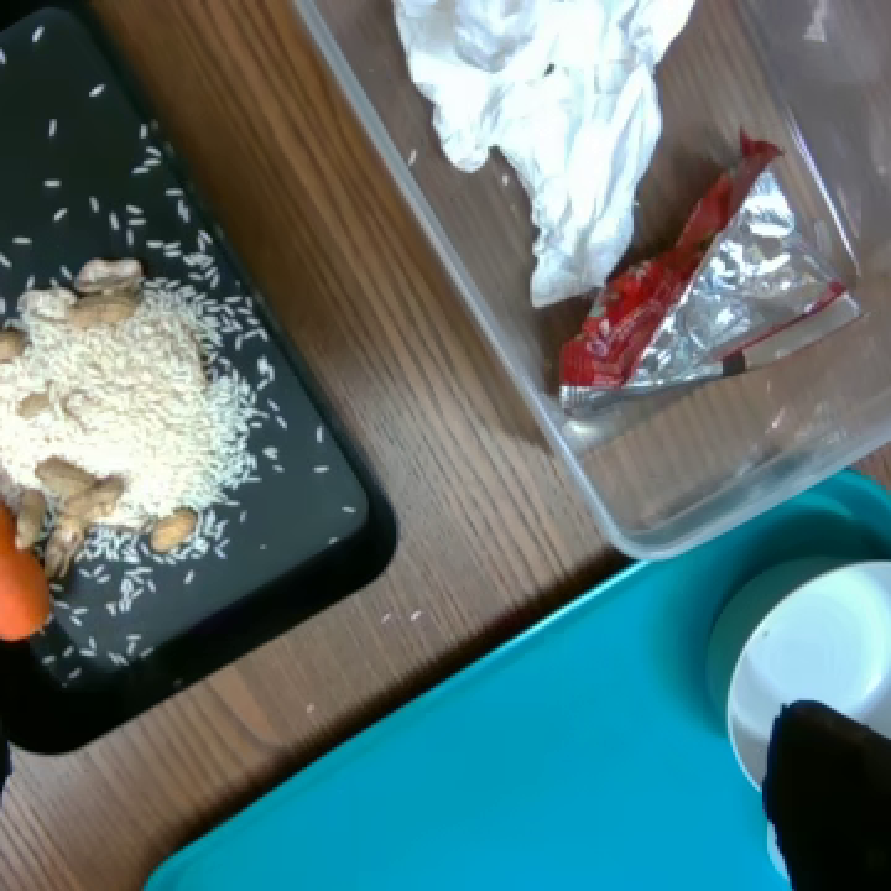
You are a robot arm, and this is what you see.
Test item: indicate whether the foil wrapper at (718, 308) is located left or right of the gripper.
Right

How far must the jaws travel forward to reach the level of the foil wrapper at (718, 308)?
About 9.2 inches

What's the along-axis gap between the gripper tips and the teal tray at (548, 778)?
About 8.2 inches

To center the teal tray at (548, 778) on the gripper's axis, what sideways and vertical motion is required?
Right: 3.0 inches, down: 9.6 inches

